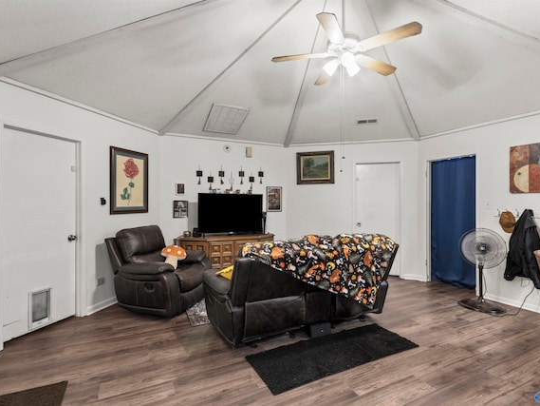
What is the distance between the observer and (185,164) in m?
5.03

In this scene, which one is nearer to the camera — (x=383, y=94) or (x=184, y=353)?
(x=184, y=353)

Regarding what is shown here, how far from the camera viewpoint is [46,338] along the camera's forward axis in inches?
115

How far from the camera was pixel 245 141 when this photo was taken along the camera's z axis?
5.46 metres

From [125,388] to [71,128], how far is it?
289cm

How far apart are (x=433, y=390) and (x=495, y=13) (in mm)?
3246

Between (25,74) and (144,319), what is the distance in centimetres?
286

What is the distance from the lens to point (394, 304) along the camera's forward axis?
3874mm

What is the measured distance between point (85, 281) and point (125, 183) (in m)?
1.41

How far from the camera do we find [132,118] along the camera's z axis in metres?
4.13

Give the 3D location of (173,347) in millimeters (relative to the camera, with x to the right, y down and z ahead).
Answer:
(-926, 1380, 2714)

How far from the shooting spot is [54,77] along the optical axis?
295 centimetres

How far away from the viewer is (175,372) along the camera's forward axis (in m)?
2.32

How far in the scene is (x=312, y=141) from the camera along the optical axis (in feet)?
18.4

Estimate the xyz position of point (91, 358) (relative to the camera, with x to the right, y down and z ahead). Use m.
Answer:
(-1.58, 1.38, 2.51)

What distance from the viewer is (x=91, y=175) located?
11.9 feet

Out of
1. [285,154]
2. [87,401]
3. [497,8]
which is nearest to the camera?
[87,401]

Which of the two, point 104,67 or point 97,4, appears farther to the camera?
point 104,67

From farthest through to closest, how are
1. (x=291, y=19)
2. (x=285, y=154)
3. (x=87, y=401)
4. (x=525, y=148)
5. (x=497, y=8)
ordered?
(x=285, y=154) → (x=525, y=148) → (x=291, y=19) → (x=497, y=8) → (x=87, y=401)

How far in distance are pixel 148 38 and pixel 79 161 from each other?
1.71 m

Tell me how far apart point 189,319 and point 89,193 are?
6.63 ft

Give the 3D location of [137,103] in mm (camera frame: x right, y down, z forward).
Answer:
(-1807, -1358, 3858)

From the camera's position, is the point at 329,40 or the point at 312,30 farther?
the point at 312,30
